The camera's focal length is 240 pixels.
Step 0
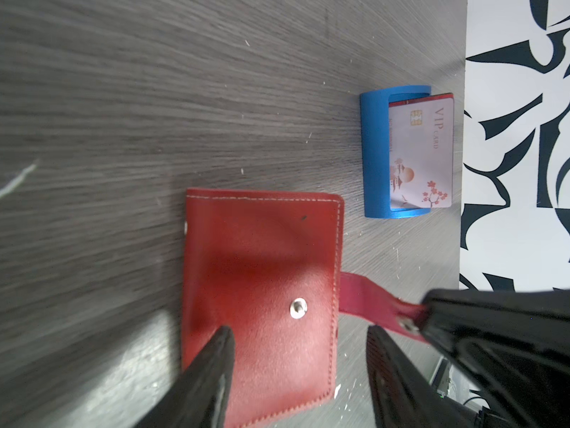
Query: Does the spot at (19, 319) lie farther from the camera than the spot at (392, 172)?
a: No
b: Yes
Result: a
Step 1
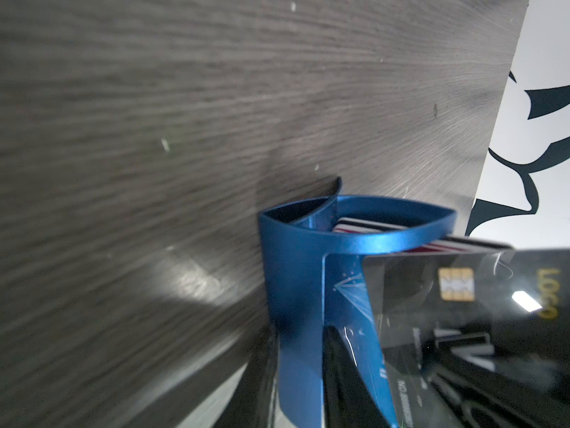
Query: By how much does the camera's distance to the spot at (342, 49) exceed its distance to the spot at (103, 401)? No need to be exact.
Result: 2 cm
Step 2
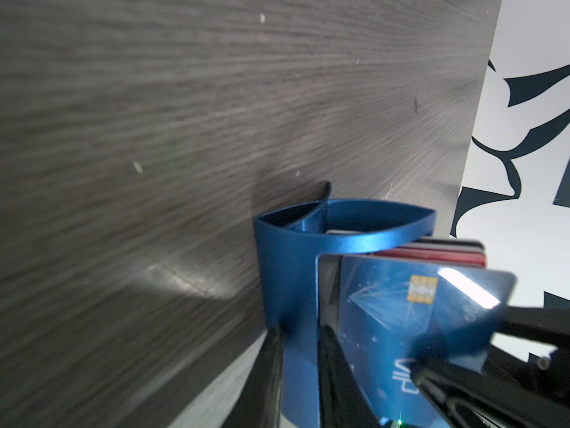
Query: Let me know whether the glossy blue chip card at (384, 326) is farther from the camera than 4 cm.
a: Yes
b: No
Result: a
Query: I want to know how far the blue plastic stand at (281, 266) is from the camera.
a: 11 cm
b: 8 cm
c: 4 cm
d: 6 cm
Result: b
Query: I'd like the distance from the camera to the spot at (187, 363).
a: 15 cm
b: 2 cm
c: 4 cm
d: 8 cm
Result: d
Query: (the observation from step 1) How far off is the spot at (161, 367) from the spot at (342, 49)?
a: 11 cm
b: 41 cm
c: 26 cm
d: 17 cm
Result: a
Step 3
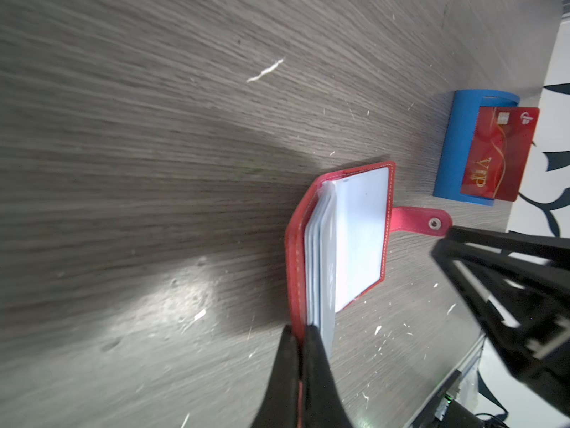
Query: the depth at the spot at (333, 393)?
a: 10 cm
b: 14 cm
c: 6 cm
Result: c
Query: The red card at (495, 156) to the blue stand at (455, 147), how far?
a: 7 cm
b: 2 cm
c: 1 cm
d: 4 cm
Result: d
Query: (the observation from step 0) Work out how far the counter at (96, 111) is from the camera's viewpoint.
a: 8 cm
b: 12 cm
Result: a
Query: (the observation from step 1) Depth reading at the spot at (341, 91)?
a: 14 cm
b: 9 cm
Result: b
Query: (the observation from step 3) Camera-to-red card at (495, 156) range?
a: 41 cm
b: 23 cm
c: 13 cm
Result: b
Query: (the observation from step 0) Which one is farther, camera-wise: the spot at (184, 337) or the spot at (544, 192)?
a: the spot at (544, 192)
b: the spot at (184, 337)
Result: a
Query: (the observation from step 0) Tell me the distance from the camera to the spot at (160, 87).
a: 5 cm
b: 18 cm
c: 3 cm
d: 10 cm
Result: d
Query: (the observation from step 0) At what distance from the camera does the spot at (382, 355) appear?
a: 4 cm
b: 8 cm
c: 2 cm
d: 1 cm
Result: b
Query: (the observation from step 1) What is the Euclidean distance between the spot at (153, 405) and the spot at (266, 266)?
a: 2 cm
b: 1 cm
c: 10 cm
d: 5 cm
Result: d
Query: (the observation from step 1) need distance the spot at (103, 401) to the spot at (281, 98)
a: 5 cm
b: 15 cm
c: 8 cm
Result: c
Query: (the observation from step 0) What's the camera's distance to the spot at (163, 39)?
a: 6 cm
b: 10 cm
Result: b
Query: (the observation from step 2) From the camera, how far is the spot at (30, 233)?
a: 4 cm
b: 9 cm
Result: a
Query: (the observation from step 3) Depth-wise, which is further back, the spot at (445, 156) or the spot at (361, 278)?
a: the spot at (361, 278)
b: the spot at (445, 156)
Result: b
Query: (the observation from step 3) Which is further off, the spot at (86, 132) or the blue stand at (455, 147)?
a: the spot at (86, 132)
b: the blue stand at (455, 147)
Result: b
